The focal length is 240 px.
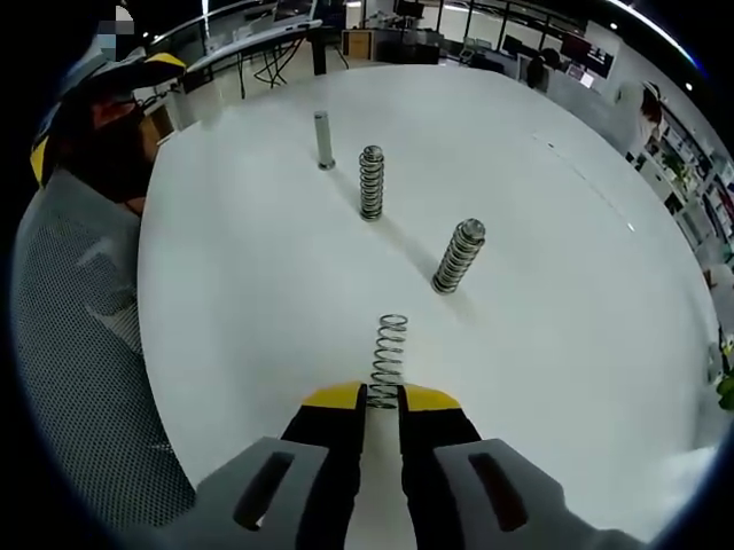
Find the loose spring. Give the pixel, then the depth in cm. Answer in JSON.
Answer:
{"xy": [390, 351], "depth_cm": 13.4}

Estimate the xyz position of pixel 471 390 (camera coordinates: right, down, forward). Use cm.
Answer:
(5.5, 6.4, 12.3)

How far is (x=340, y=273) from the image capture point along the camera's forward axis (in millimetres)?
157

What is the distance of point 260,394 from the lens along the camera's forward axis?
0.118 m

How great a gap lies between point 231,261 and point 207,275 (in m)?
0.023

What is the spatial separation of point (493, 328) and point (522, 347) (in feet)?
0.083

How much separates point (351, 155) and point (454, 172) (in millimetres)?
105

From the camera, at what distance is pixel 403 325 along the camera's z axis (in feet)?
0.463

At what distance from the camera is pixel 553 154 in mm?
276

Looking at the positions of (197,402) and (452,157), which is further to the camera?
(452,157)

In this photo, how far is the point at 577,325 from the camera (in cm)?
14.1

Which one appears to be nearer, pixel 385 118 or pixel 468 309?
pixel 468 309

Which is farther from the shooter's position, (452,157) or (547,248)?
(452,157)

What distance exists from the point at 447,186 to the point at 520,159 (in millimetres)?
144

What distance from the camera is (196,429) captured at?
100 mm

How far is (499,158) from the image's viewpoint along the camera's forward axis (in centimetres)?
24.0

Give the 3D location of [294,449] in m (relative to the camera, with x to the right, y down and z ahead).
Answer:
(-0.023, 0.048, 0.054)

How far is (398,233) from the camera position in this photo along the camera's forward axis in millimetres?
175
